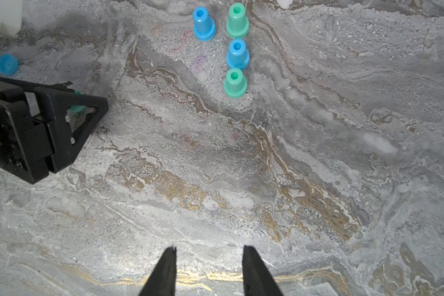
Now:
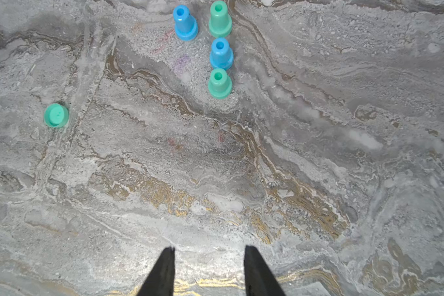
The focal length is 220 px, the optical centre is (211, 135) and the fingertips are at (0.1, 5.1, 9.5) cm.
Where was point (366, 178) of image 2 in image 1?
[379, 181]
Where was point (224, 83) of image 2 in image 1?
[239, 83]
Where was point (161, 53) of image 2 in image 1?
[179, 52]
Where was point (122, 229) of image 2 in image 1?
[136, 220]
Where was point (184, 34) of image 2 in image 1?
[202, 34]
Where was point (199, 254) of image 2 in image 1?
[209, 248]
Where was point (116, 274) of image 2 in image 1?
[129, 263]
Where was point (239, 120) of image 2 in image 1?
[253, 120]
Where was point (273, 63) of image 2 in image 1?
[288, 65]
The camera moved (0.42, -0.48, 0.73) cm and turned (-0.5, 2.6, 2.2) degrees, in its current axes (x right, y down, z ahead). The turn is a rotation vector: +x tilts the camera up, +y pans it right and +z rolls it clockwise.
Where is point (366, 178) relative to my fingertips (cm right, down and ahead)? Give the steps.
Match in image 1: (379, 181)
Lens distortion: small
With the camera's turn undone = (379, 181) rotated by (0.5, -2.6, -2.2) degrees = (365, 171)
Parallax in y = 171 − 178 = -7 px, too small to triangulate
Depth by eye ≈ 22.0 cm
Right of the camera ≈ 15.5 cm
Down from the camera ≈ 4.0 cm
From the fingertips = (right, down, depth) − fingertips = (15.5, 4.0, 22.0) − (0.1, 5.1, 9.5) = (15.4, -1.1, 12.5) cm
Would closing now pinch that exact spot? no
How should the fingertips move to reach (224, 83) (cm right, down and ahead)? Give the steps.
Match in image 1: (239, 83)
Lens distortion: small
With the camera's turn undone = (239, 83) rotated by (0.5, -2.6, -2.2) degrees = (227, 80)
Parallax in x = 227 − 224 = 3 px, too small to triangulate
Depth by eye ≈ 21.4 cm
Right of the camera ≈ 1.2 cm
Down from the camera ≈ -4.7 cm
From the fingertips = (right, down, depth) − fingertips = (1.2, -4.7, 21.4) − (0.1, 5.1, 9.5) = (1.1, -9.8, 11.9) cm
Would closing now pinch that exact spot? no
